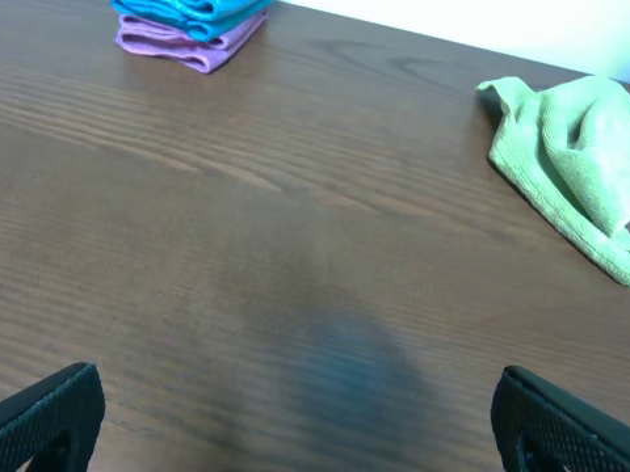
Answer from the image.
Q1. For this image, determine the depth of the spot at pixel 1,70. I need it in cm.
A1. around 35.3 centimetres

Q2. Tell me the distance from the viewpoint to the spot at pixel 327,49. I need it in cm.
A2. around 48.6 centimetres

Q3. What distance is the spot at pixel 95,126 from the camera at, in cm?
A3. around 32.7 centimetres

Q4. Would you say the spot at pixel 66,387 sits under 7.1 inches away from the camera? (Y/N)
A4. Y

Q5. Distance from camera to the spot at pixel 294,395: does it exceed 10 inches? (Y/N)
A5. N

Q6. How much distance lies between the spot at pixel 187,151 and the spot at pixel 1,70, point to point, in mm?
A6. around 189 millimetres

